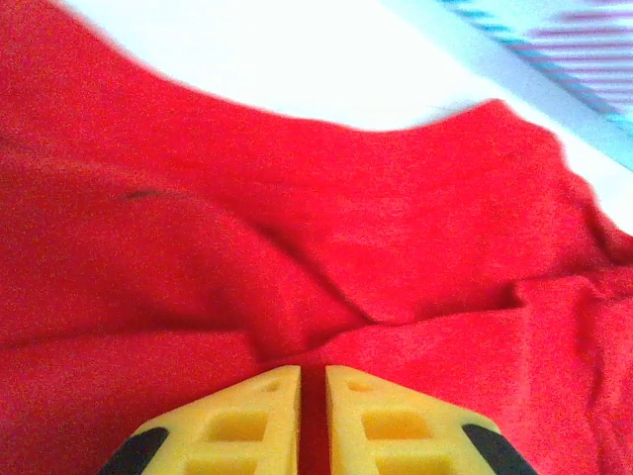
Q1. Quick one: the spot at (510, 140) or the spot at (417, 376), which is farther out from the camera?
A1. The spot at (510, 140).

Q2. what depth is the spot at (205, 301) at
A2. 0.087 metres.

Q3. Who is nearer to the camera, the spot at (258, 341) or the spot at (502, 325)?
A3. The spot at (258, 341).

